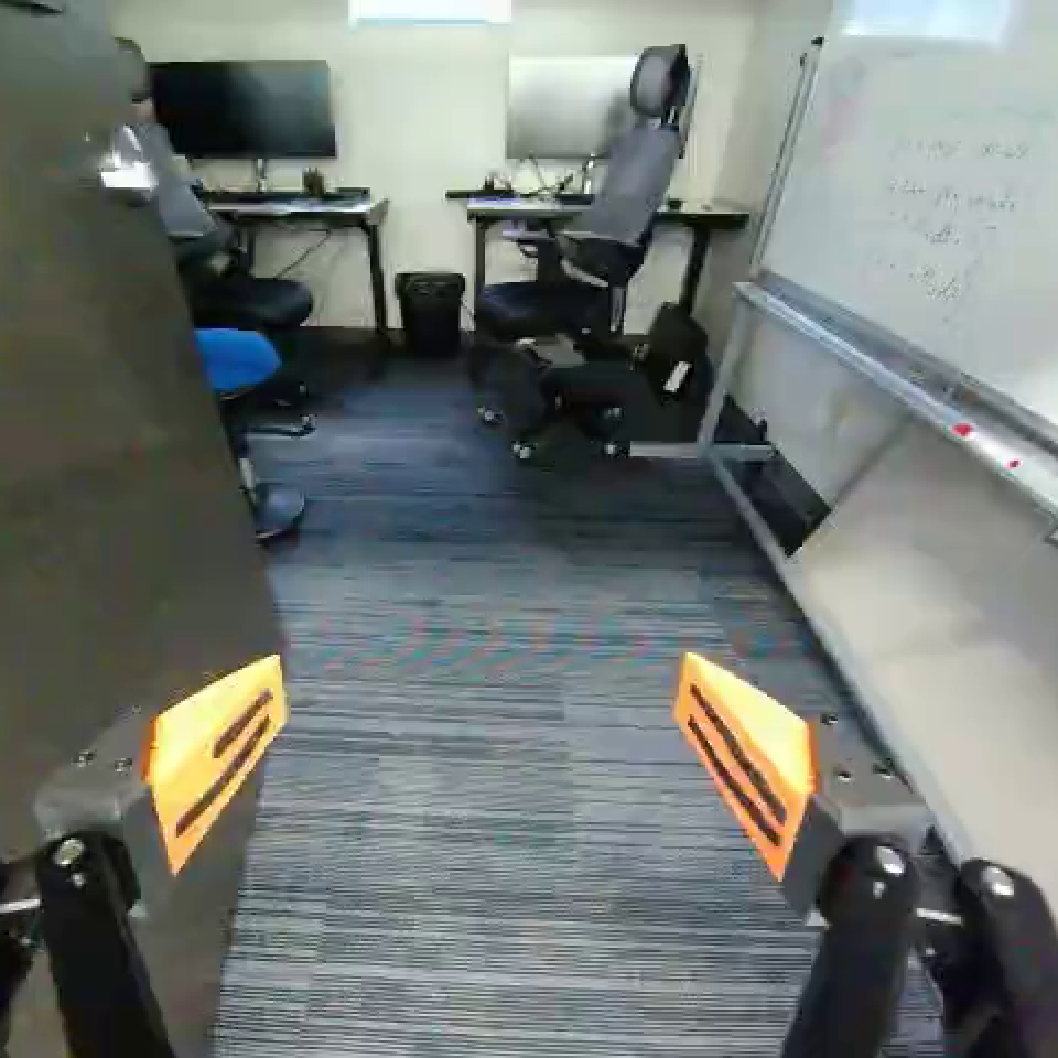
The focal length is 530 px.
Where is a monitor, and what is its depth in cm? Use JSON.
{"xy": [217, 109], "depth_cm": 231.6}
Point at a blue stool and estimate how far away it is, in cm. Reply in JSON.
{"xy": [241, 362], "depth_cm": 132.1}
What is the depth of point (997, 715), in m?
0.903
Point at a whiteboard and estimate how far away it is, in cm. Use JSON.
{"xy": [966, 203], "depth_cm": 87.2}
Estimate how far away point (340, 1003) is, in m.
0.783
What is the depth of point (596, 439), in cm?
219.8
